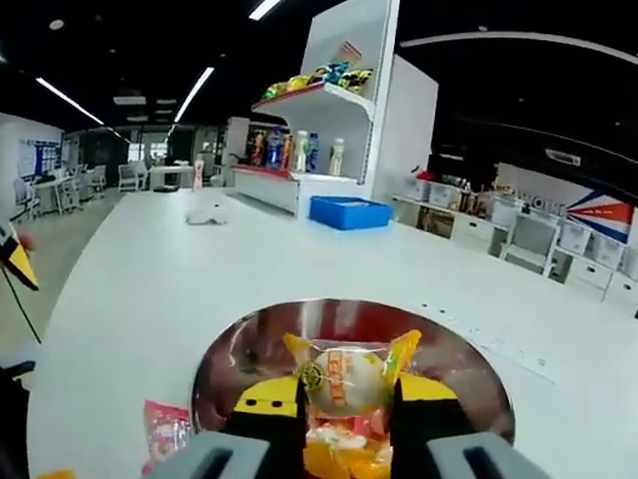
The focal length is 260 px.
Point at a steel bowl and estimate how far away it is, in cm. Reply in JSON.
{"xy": [249, 354], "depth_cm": 17.0}
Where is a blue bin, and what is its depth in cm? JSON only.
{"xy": [338, 212], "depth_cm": 85.5}
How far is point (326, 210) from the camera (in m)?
0.894
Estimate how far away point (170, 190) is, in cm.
130.0
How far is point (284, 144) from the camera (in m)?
1.098
